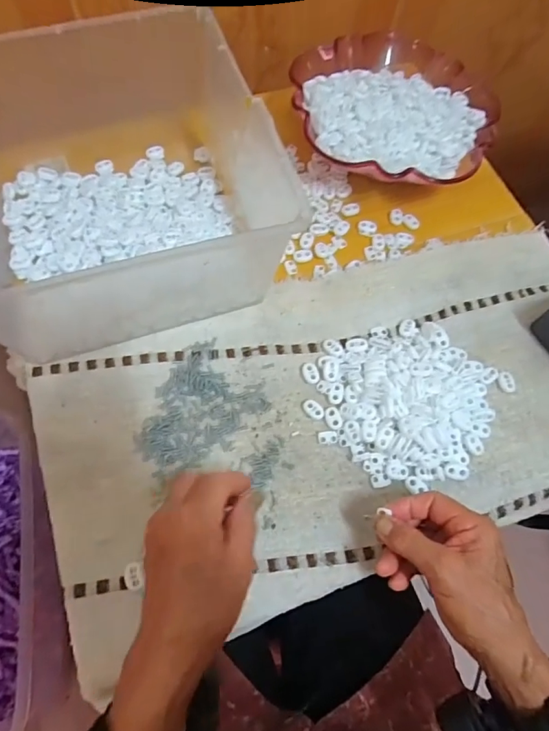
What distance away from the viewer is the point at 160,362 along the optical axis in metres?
0.464

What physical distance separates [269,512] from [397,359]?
0.636ft

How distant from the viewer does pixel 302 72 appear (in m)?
0.545

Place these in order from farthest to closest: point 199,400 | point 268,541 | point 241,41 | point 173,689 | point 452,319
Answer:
point 241,41 → point 452,319 → point 199,400 → point 268,541 → point 173,689

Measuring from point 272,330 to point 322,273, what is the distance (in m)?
0.090

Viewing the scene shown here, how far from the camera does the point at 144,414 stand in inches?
17.36

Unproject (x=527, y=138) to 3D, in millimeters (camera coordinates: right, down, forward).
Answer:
(544, -488, 987)

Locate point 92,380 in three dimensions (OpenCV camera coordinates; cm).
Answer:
(-17.8, 1.5, 45.0)

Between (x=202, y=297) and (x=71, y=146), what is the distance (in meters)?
0.331

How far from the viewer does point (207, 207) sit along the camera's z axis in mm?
517

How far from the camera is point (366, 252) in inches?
20.71

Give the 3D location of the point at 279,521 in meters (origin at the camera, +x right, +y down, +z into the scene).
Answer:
(0.004, 0.140, 0.410)

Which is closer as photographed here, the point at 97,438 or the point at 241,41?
the point at 97,438

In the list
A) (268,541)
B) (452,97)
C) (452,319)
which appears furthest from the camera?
(452,97)

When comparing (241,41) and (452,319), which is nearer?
(452,319)

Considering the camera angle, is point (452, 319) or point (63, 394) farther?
point (452, 319)

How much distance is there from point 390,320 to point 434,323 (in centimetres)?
4.8

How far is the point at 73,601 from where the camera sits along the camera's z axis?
1.238 ft

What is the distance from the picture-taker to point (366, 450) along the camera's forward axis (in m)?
0.436

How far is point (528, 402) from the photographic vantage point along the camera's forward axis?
0.466 m

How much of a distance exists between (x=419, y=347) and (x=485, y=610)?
24.3 centimetres

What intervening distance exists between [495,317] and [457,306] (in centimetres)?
4.4

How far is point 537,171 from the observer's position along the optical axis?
3.428 ft
